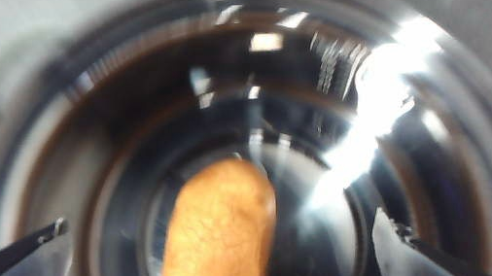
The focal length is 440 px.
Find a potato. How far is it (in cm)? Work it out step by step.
Position in the image: (219, 249)
Endpoints: (165, 240), (269, 258)
Size in the image = √((269 − 165)² + (258 − 240)²) = 106 px
Actual size ≈ 5.0 cm
Distance = focal length × actual size / size in the image = 440 × 5.0 / 106 = 20.8 cm
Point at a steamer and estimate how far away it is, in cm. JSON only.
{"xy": [316, 256], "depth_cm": 26.8}
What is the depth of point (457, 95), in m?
0.190
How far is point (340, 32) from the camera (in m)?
0.208
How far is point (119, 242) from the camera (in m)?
0.258
